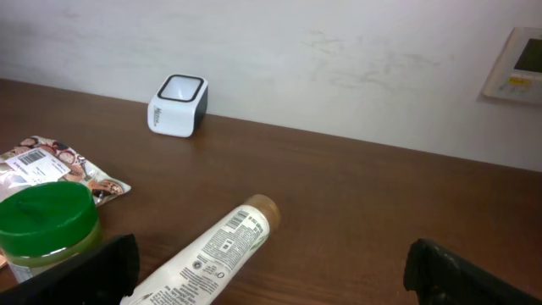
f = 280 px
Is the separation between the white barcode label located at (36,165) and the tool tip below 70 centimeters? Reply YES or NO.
YES

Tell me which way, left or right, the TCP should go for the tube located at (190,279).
left

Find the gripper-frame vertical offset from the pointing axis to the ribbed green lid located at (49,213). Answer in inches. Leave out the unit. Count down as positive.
2.5

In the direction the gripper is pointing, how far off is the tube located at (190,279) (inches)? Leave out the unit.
3.7

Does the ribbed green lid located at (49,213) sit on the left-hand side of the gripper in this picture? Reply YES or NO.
YES

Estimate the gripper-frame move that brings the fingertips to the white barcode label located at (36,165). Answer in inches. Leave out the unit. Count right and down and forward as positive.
-11.2, 3.2, 8.7

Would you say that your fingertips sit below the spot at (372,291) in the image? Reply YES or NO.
NO

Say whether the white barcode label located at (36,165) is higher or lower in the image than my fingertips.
higher

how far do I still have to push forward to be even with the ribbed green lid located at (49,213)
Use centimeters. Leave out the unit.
10.4

